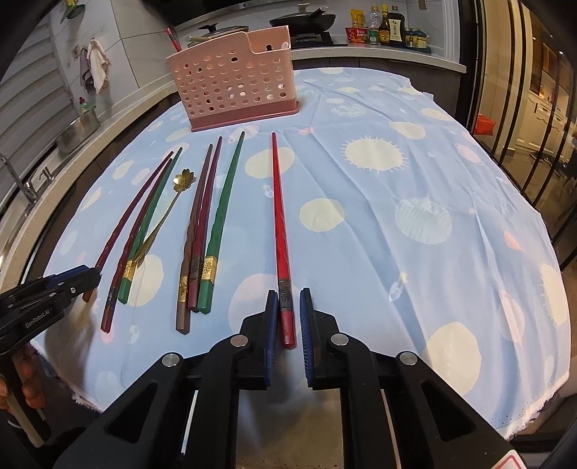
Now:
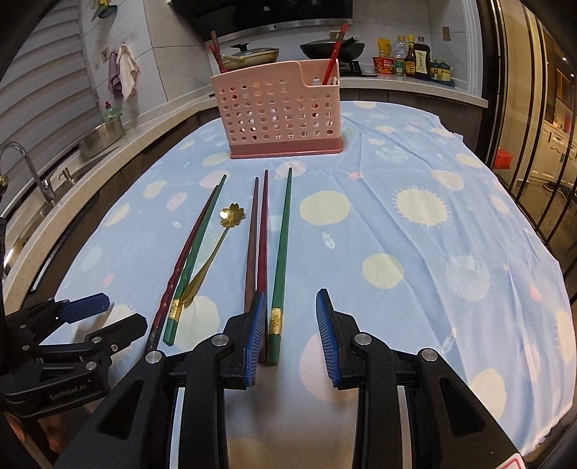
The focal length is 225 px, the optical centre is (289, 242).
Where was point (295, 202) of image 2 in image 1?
[242, 161]
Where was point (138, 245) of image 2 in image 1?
[106, 221]
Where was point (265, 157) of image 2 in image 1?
[222, 126]
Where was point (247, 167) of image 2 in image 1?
[205, 137]
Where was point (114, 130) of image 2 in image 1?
[89, 123]
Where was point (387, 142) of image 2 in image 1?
[346, 101]
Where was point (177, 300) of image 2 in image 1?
[130, 261]
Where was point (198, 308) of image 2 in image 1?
[147, 266]
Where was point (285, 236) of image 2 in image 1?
[227, 191]
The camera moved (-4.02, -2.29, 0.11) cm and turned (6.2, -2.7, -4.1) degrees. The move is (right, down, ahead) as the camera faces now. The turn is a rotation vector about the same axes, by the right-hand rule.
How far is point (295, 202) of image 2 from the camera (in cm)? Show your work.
Same point in image 1: (242, 161)
Lens distortion: too large to triangulate
Estimated depth ≈ 23.7 cm
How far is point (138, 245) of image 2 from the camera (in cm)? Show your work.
Same point in image 1: (106, 221)
Lens distortion: too large to triangulate
Estimated depth ≈ 23.0 cm
